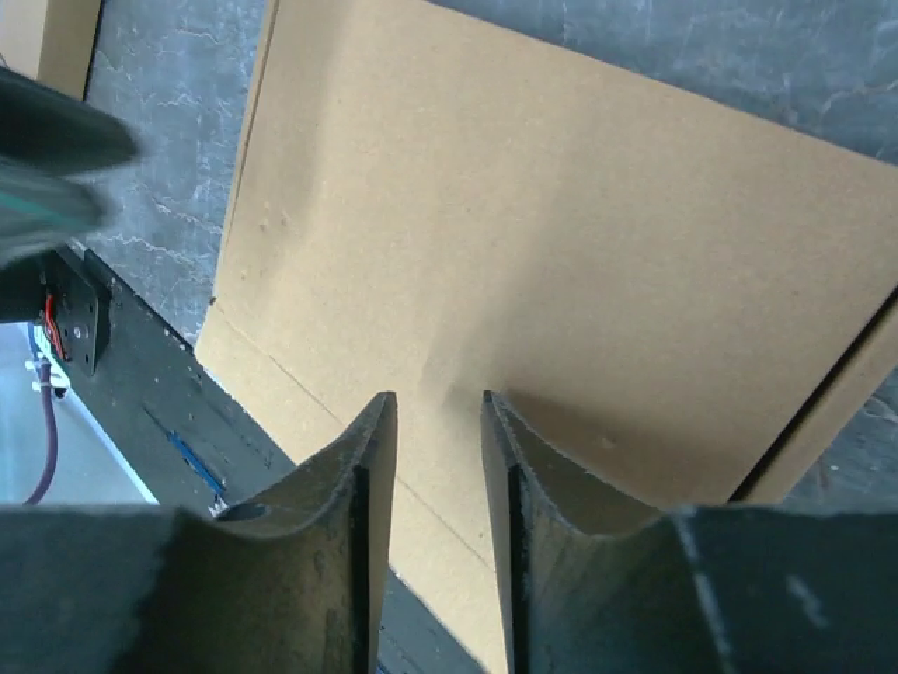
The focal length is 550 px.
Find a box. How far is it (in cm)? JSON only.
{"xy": [474, 207], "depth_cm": 15.6}
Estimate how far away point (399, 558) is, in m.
0.19
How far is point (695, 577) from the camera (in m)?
0.03
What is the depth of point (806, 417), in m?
0.12
